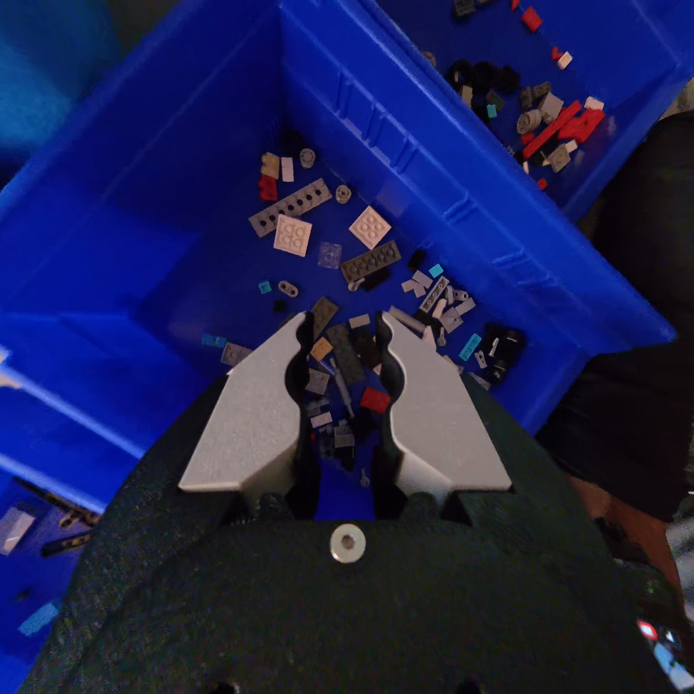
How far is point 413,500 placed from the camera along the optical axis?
0.060 meters

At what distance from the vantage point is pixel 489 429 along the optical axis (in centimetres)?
7.6

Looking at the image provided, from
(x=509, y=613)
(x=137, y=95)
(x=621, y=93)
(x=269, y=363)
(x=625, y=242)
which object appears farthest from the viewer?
(x=621, y=93)

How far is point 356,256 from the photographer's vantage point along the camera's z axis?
232 mm

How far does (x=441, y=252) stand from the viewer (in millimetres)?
223

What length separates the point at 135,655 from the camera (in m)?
0.039

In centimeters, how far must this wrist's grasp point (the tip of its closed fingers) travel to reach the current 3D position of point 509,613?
12.5

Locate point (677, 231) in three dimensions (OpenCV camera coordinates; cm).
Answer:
(22.3, -7.8, 19.6)

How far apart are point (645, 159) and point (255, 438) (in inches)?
13.10

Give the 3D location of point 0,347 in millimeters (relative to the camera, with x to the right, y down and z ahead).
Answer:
(-140, 0, 117)

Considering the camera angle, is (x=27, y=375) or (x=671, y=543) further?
(x=671, y=543)

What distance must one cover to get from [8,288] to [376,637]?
185 mm

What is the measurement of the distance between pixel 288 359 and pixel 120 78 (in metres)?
0.128

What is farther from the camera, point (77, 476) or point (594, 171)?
point (594, 171)

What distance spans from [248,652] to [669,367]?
0.909 feet

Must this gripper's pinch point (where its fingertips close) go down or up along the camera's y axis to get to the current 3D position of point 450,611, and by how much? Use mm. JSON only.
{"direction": "down", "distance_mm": 55}

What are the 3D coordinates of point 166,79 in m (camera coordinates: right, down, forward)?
(-0.078, -0.115, 0.125)

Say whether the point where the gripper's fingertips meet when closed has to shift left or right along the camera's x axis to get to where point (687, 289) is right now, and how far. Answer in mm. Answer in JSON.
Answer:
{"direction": "right", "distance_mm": 225}

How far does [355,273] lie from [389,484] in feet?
0.549

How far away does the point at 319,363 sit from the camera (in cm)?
22.7

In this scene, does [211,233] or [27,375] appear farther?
[211,233]

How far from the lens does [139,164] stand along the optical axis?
13.9 cm

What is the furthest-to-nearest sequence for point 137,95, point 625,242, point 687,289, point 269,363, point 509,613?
point 625,242 > point 687,289 > point 137,95 > point 269,363 > point 509,613

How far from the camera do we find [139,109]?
0.406ft

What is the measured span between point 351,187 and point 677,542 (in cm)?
41.7

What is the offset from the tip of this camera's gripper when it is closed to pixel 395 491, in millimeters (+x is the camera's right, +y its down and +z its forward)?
(37, 128, 72)

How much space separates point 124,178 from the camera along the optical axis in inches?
5.42
